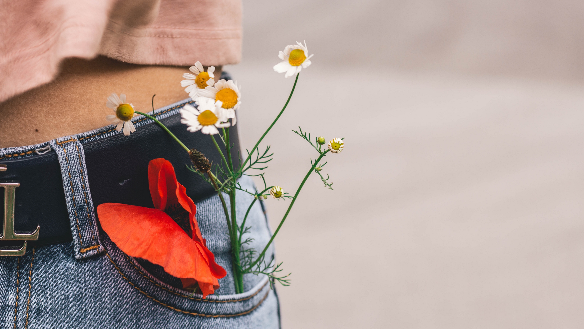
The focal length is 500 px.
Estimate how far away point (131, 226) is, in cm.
21.4
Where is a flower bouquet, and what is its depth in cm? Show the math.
Pixel: (179, 211)
Endpoints: (165, 270), (298, 42)
Size in pixels = √((298 − 165)² + (270 − 42)²) = 264 px
True size ≈ 11.5 cm
Distance = focal length × true size ÷ size in pixels = 500 × 11.5 ÷ 264 = 21.8 cm
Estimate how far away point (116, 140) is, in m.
0.227
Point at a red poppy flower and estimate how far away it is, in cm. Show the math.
Pixel: (164, 231)
Endpoints: (120, 203), (215, 288)
Size in pixels = √((215 − 120)² + (288 − 203)²) = 127 px
True size ≈ 5.5 cm
Distance = focal length × true size ÷ size in pixels = 500 × 5.5 ÷ 127 = 21.7 cm
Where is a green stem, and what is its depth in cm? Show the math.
Pixel: (232, 227)
Endpoints: (212, 134), (240, 292)
Size in pixels = √((240 − 212)² + (292 − 134)²) = 160 px
True size ≈ 8.3 cm
Distance = focal length × true size ÷ size in pixels = 500 × 8.3 ÷ 160 = 25.9 cm
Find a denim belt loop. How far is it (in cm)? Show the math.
Pixel: (78, 196)
Endpoints: (66, 136), (90, 256)
Size in pixels = √((90 − 66)² + (256 − 136)²) = 122 px
True size ≈ 5.3 cm
Distance = focal length × true size ÷ size in pixels = 500 × 5.3 ÷ 122 = 21.7 cm
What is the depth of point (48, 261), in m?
0.219
